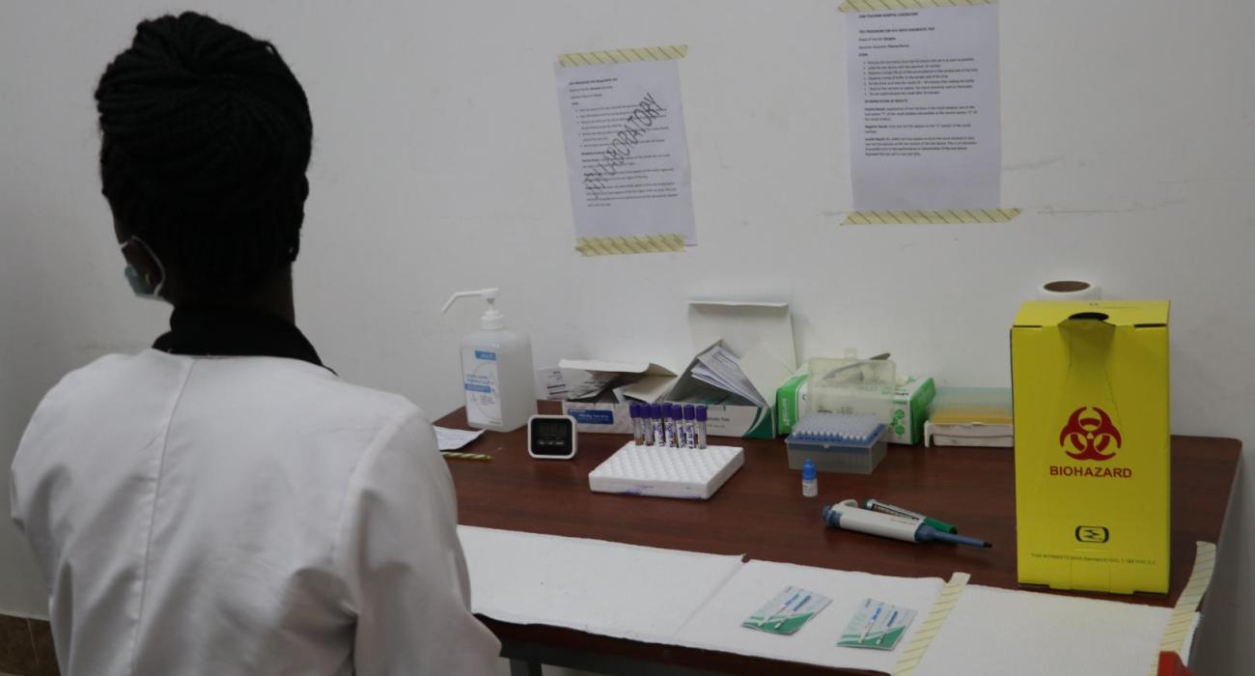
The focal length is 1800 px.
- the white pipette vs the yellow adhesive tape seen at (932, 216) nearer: The white pipette
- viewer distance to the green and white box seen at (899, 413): 237 cm
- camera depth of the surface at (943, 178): 242 cm
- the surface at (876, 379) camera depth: 240 cm
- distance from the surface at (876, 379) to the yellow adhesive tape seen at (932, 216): 24 cm
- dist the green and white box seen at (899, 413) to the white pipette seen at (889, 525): 32 cm
